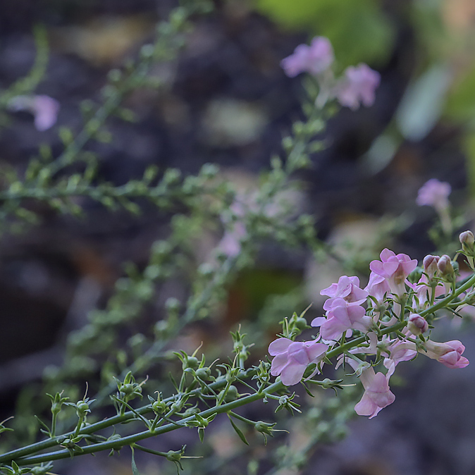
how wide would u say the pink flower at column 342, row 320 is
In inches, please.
Around 0.4 inches, I'd say.
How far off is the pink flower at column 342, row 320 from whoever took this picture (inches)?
That's 7.4 inches.
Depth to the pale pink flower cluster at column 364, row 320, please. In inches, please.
The camera is 7.5 inches from the pale pink flower cluster at column 364, row 320.
